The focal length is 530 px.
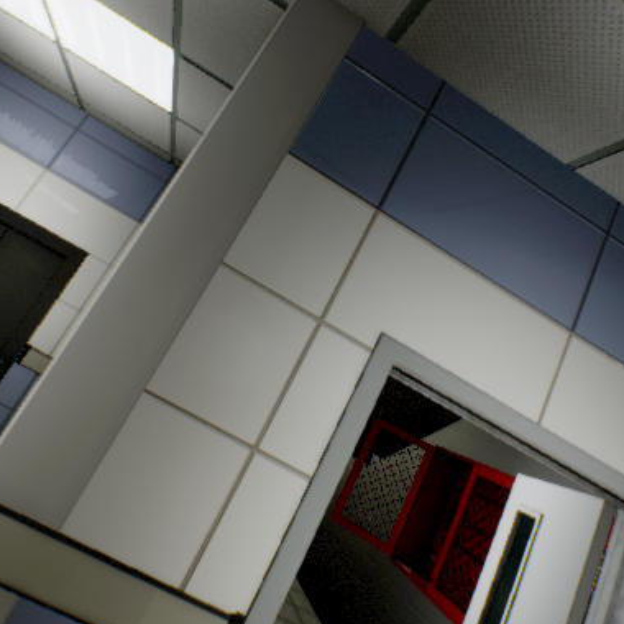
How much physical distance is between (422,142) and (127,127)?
3657mm

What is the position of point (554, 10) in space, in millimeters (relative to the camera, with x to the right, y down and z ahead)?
(801, -998, 1605)

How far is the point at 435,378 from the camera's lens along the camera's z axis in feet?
6.76

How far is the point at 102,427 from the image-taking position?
69.0 inches

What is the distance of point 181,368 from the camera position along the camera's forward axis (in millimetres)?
1848

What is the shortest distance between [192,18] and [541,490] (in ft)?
10.7

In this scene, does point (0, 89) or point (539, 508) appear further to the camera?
point (0, 89)

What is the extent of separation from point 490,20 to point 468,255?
90 cm

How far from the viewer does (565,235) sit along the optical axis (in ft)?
7.53

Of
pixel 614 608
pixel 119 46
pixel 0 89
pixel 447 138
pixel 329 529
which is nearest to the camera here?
pixel 447 138

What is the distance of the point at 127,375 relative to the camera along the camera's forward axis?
1775 millimetres

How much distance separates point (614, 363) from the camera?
233 centimetres

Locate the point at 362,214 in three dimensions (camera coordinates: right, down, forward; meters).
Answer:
(0.20, -0.40, 2.04)

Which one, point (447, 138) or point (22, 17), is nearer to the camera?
point (447, 138)

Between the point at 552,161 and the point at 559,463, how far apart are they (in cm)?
130

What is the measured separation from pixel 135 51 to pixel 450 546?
4.27 meters

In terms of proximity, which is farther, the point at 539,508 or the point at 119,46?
the point at 119,46

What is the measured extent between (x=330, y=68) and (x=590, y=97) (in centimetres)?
100

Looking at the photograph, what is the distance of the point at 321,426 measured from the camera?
197 cm

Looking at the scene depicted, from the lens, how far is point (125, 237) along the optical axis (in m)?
5.13

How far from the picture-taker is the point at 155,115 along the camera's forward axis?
13.8ft

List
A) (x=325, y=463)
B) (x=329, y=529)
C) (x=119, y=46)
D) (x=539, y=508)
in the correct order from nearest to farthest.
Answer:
(x=325, y=463), (x=539, y=508), (x=119, y=46), (x=329, y=529)

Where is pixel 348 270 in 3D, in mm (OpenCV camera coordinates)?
(142, -173, 2021)
